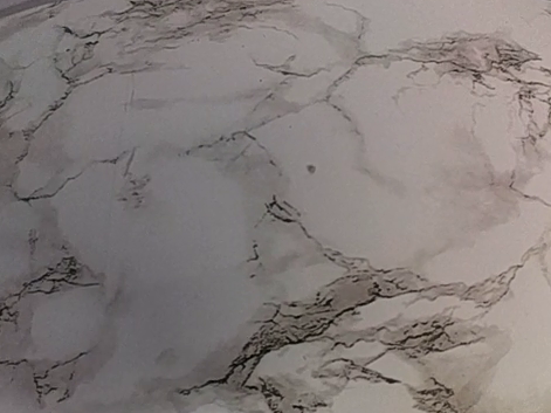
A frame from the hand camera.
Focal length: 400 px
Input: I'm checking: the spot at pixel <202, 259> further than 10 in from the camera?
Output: no
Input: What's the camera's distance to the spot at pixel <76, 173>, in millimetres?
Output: 158 mm
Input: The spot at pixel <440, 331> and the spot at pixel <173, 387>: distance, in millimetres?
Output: 109 mm
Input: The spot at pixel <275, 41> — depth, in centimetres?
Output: 18.7 cm
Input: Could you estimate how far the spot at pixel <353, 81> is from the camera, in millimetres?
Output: 183 mm
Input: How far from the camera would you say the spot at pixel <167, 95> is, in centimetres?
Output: 17.3 cm
